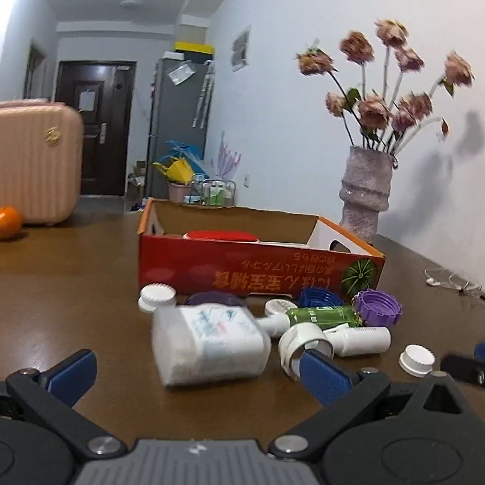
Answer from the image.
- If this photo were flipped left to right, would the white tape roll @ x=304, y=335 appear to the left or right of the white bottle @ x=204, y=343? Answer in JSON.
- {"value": "left"}
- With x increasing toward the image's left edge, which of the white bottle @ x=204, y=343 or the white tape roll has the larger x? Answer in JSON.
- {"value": "the white bottle"}
